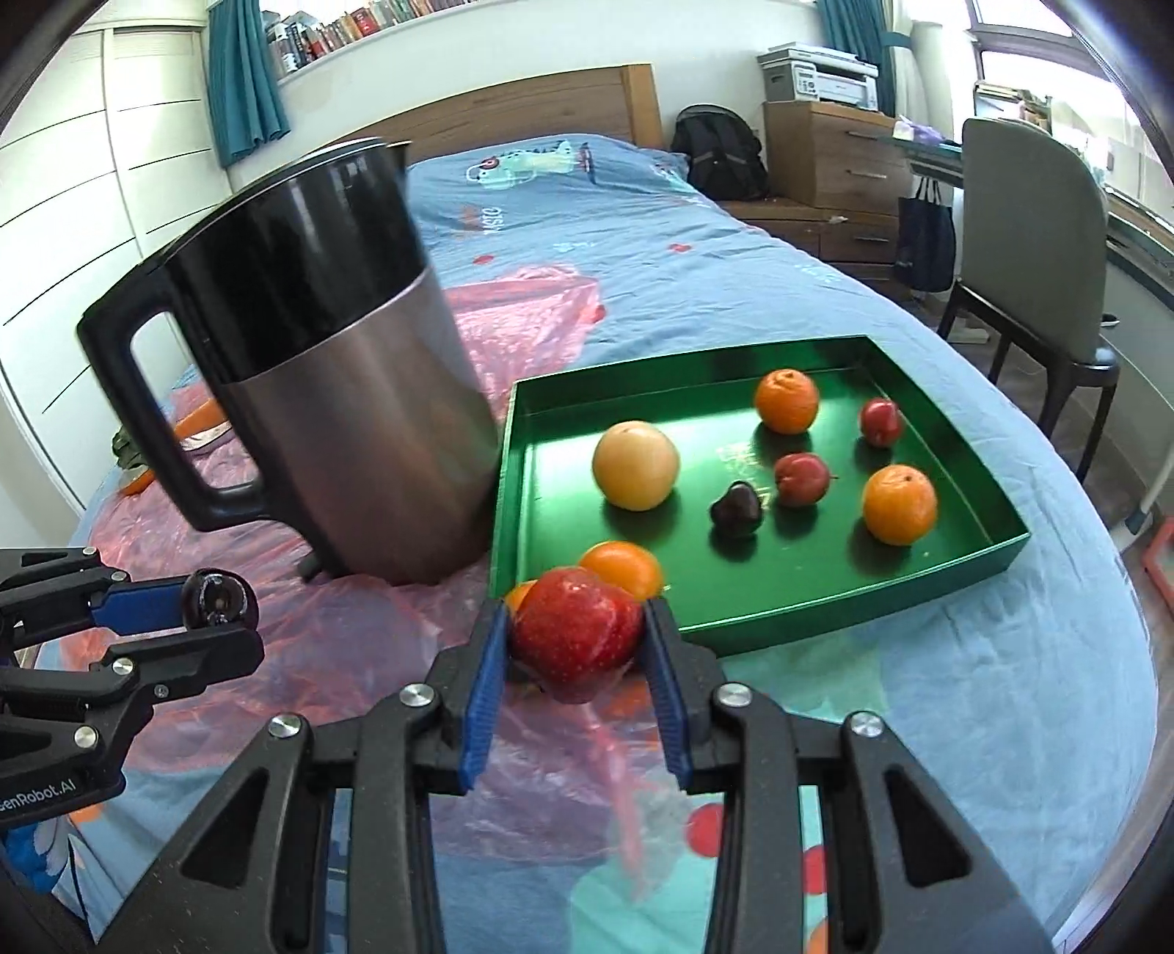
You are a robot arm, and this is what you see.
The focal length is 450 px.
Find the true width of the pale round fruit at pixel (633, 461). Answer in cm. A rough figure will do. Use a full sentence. Width-wise, the pale round fruit at pixel (633, 461) comes in at 5 cm.
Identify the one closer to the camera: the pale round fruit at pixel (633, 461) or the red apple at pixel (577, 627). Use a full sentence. Between the pale round fruit at pixel (633, 461) and the red apple at pixel (577, 627), the one closer to the camera is the red apple.
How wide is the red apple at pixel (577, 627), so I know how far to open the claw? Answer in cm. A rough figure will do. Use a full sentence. A grasp on the red apple at pixel (577, 627) requires a jaw opening of about 3 cm.
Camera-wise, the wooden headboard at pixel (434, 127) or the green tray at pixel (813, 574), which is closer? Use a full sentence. Of the wooden headboard at pixel (434, 127) and the green tray at pixel (813, 574), the shallower in depth is the green tray.
